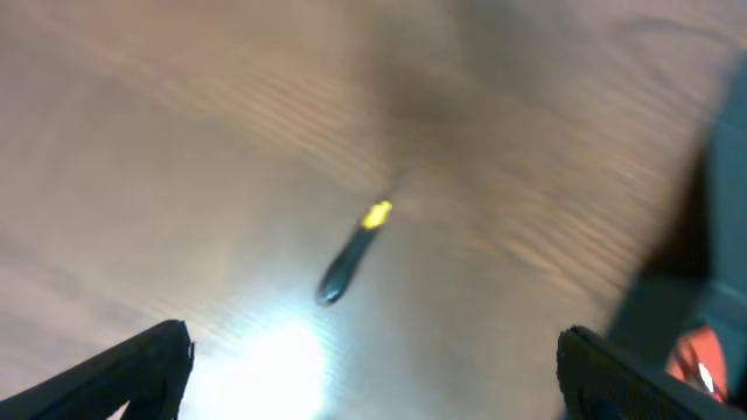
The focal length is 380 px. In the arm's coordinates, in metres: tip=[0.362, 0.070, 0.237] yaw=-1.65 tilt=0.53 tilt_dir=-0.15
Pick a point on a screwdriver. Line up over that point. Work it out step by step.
Screwdriver: at (341, 272)
Where the gripper would land: (361, 268)
Error right in the image ≈ -0.018 m
Error up in the image ≈ -0.001 m
Image right, in the arm's axes = (cos(yaw), sin(yaw)) = (cos(-1.65), sin(-1.65)) = (-0.079, -0.997)
Image up, in the arm's axes = (-sin(yaw), cos(yaw)) = (0.997, -0.079)
Move = error right · image right + error up · image up = -0.018 · (-0.079, -0.997) + (-0.001) · (0.997, -0.079) = (0.000, 0.018) m
New position = tip + move = (0.362, 0.070) + (0.000, 0.018) = (0.362, 0.088) m
Distance to move = √(0.000² + 0.018²) = 0.018 m
Lined up already (within 0.02 m)? 0.018 < 0.02, so yes
